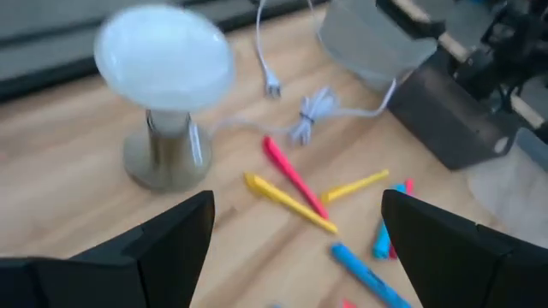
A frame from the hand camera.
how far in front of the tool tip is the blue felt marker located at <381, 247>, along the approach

Approximately 7.7 in.

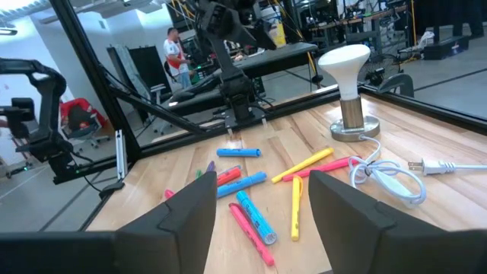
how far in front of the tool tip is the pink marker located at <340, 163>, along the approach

Approximately 11.2 in.

